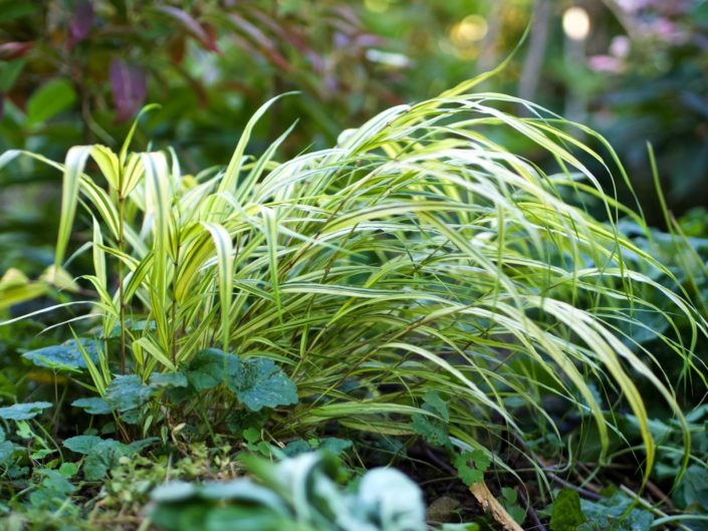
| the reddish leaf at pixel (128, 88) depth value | 131 cm |
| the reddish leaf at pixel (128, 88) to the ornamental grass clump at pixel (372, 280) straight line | 53 cm |
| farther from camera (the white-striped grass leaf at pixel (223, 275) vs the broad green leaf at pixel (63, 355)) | the broad green leaf |
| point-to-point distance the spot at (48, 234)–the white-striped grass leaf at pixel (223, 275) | 87 cm |
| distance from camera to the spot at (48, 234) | 160 cm |
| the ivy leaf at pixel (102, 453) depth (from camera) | 85 cm |
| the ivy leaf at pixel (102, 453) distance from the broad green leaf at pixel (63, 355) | 13 cm |
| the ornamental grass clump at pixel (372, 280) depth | 94 cm |
